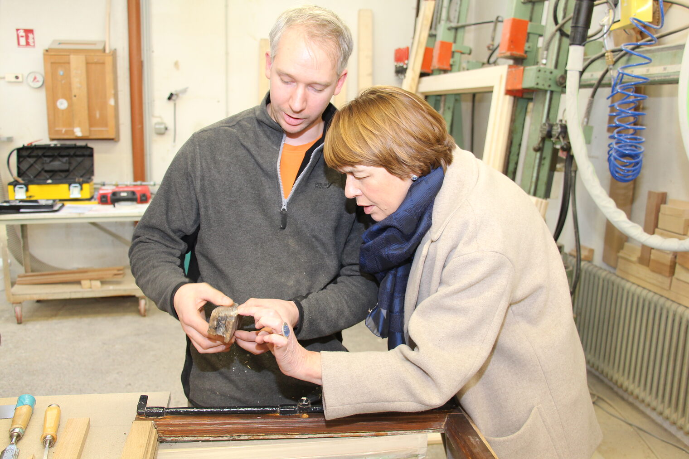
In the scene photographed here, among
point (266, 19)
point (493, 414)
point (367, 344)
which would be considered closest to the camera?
point (493, 414)

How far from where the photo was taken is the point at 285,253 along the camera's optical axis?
1.21 metres

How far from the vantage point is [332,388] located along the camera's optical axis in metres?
0.93

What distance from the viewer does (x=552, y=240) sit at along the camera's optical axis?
109cm

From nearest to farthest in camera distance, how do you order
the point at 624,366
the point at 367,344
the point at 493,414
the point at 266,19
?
the point at 493,414 → the point at 624,366 → the point at 367,344 → the point at 266,19

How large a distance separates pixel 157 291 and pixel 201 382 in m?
0.29

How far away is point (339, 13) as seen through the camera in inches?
161

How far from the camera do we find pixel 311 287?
1.24 meters

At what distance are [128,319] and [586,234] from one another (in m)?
3.17

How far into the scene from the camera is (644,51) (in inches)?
71.9

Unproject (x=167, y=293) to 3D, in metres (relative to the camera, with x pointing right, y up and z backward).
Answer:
(-0.40, -0.15, -1.12)

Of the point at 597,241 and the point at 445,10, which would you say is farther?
the point at 445,10

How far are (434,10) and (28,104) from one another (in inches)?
124

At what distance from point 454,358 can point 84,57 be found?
12.1ft

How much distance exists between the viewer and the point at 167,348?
319 centimetres

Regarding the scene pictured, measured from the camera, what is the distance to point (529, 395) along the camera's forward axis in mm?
1025

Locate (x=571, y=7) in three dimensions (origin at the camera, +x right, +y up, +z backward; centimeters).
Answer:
(106, 104, -229)

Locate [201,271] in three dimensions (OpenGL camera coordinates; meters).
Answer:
(-0.36, -0.11, -1.25)

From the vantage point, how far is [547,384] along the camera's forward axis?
3.37 feet

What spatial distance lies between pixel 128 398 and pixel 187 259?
141 centimetres

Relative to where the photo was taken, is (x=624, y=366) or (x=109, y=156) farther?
(x=109, y=156)

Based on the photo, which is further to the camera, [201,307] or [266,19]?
[266,19]

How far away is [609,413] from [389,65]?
3.08m
